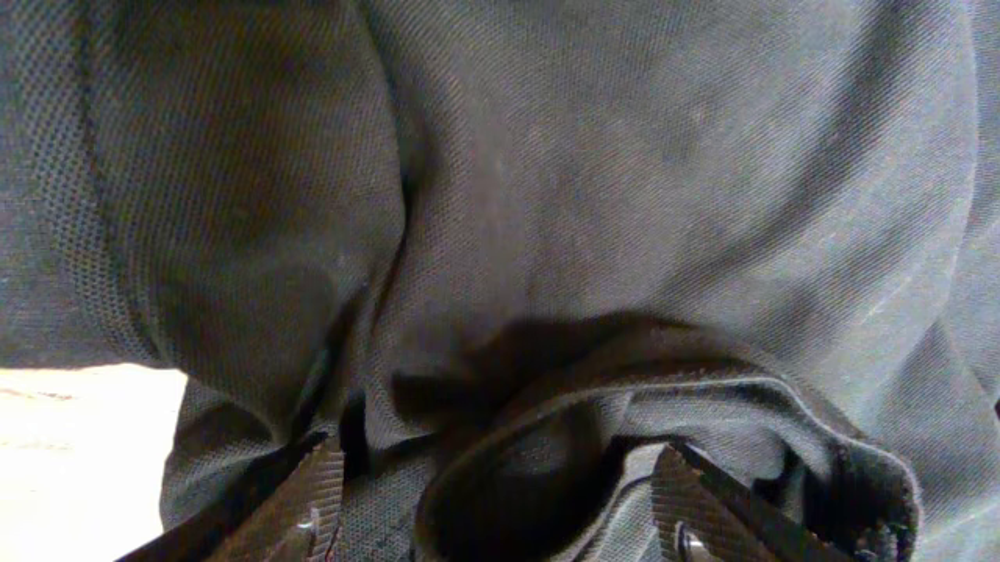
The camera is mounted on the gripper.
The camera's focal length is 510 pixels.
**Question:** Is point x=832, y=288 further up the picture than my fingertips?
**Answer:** yes

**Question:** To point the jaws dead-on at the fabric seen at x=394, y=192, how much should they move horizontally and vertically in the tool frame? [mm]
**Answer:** left by 20, up by 45

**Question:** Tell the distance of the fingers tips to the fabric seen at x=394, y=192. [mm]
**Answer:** 55

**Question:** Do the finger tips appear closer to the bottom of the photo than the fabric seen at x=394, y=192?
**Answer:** yes

